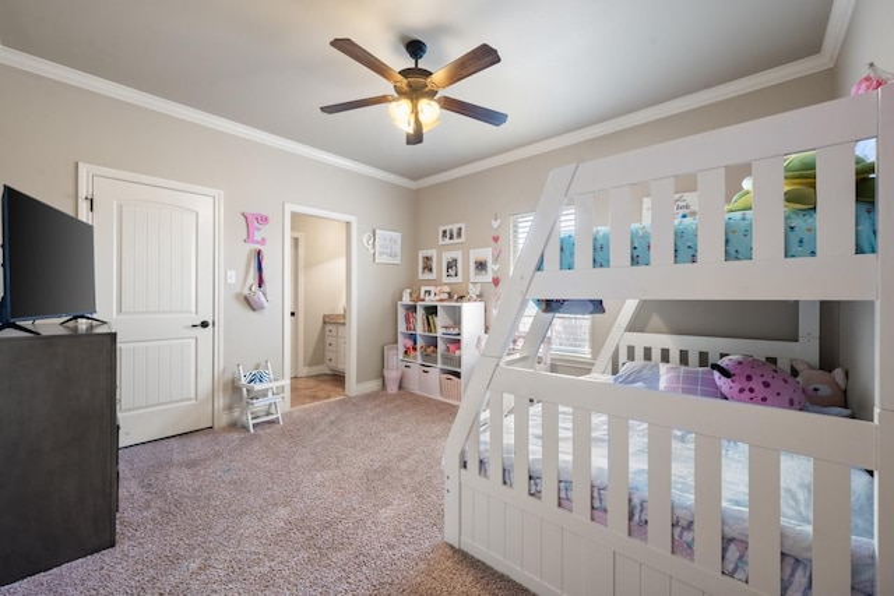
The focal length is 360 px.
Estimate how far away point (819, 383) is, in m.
1.869
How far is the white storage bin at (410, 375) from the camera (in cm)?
412.9
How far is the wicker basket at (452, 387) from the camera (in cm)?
370.7
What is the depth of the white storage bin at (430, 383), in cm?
392.0
